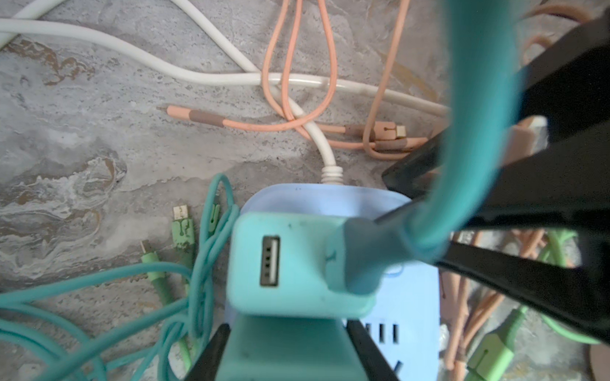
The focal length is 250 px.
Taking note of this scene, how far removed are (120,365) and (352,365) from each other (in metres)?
0.13

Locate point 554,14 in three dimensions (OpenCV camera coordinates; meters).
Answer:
(0.179, -0.118, 0.191)

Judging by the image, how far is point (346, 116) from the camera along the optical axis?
0.16 metres

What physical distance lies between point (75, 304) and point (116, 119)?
9.6 centimetres

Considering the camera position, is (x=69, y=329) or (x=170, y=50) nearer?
(x=69, y=329)

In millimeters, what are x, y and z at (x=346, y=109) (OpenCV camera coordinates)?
(26, -47, 157)

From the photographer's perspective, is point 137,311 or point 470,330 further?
point 470,330

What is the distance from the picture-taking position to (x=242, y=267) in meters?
0.07

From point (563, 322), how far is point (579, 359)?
5.42 inches

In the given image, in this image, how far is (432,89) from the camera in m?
0.17

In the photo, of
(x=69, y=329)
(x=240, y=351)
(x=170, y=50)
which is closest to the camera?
(x=240, y=351)

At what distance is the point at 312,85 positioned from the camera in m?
0.15

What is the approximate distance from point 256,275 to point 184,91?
0.12 m

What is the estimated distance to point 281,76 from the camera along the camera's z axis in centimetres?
15.1

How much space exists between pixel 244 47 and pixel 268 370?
6.17 inches

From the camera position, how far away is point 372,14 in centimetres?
16.8

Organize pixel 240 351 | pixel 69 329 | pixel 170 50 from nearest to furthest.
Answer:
pixel 240 351 < pixel 69 329 < pixel 170 50

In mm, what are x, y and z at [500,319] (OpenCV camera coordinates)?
(119, 74, 159)

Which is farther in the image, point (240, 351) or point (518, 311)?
point (518, 311)

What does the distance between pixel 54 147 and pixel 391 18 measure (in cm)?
21.8

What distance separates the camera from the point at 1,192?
0.12m

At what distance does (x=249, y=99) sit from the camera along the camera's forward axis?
0.15 metres

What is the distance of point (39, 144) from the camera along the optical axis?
0.416ft
